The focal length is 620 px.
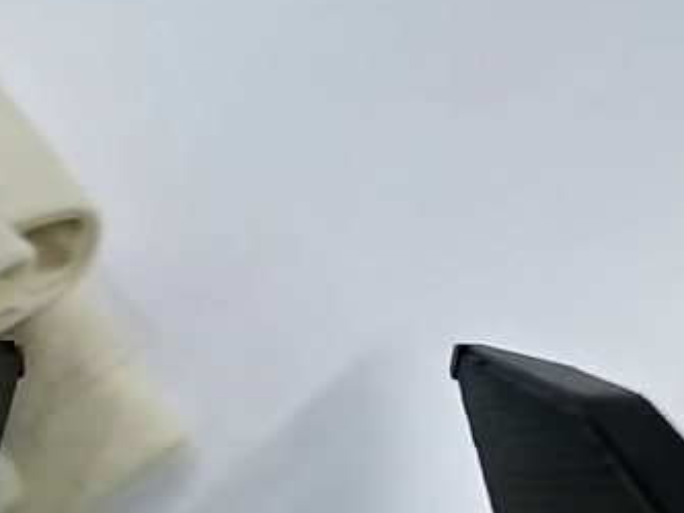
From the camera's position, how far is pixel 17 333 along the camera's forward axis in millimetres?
97

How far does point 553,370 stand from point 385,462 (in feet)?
0.13

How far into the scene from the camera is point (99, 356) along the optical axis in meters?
0.10

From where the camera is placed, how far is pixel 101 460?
0.10 meters

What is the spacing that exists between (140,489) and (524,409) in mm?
64

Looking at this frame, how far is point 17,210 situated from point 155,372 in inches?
1.59

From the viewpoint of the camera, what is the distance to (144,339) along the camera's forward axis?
111 millimetres

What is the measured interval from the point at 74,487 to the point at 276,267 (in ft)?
0.18

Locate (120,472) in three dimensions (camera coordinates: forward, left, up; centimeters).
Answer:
(9.9, 3.7, -3.7)

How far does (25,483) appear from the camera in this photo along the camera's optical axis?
3.70 inches

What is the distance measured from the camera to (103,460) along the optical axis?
98mm

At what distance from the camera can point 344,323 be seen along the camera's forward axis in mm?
120

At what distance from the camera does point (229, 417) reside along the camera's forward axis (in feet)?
0.36

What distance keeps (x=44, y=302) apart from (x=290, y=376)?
0.05 metres

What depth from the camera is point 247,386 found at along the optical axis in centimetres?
11.1

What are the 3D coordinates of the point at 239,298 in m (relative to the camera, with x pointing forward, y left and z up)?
(0.117, 0.020, -0.008)

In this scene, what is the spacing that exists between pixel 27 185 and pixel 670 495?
0.09 meters

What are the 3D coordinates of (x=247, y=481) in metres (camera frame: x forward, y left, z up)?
(0.105, 0.016, -0.039)
